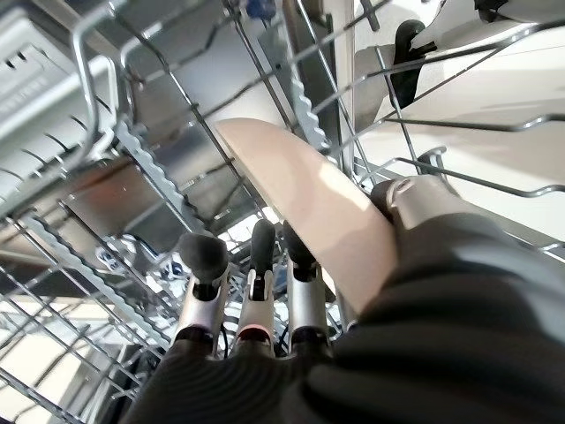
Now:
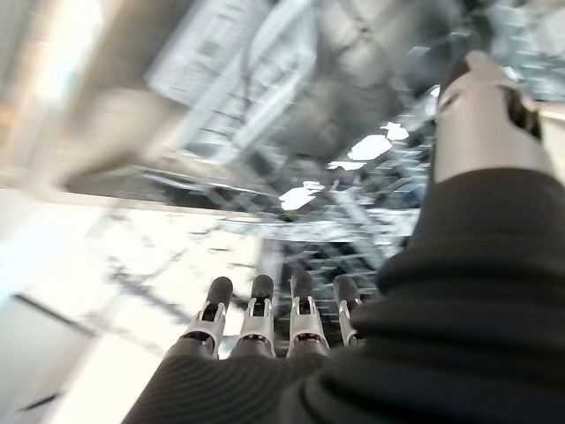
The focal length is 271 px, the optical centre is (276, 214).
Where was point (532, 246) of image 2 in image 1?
on the gripper
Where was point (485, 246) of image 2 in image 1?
on the gripper
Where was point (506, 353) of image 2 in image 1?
on the gripper
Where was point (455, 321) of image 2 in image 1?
on the gripper
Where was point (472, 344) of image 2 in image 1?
on the gripper
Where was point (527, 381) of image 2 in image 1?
on the gripper
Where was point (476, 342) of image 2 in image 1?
on the gripper
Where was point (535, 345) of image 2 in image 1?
on the gripper
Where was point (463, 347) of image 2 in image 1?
on the gripper
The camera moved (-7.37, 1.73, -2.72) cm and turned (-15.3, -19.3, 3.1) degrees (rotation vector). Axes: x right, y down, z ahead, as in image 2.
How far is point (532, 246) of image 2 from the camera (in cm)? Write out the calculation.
Match in image 1: it moves with the camera, so can't triangulate
Depth by eye ≈ 5.5 cm
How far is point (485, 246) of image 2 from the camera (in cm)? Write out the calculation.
Match in image 1: it moves with the camera, so can't triangulate
Depth by eye ≈ 5.6 cm
